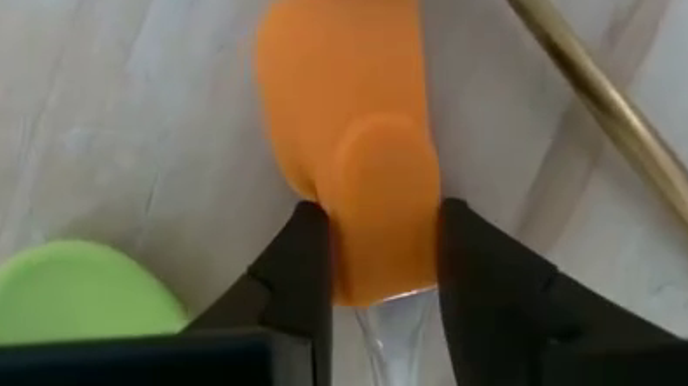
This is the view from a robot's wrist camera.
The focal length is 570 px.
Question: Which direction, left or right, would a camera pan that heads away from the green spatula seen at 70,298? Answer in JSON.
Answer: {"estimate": "right"}

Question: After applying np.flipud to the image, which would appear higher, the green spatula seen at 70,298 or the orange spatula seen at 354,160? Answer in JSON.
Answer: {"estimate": "the green spatula"}

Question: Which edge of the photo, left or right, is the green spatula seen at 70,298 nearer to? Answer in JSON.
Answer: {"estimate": "left"}

